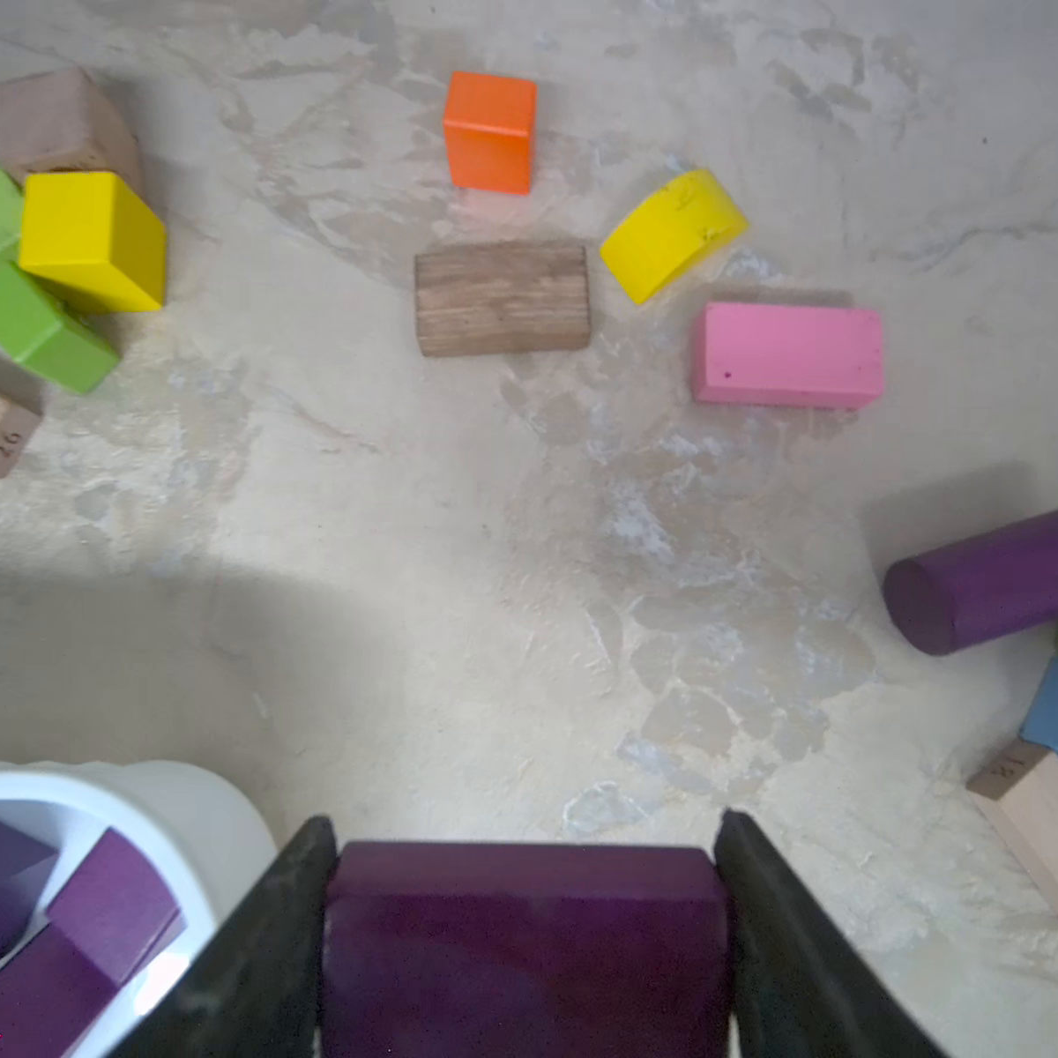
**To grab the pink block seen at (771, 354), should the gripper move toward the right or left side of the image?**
right

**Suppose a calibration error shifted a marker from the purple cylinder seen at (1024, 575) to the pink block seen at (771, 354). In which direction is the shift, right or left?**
left

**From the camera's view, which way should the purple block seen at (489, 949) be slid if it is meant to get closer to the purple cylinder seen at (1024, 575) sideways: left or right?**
right

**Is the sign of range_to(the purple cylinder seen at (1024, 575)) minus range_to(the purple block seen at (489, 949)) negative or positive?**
positive

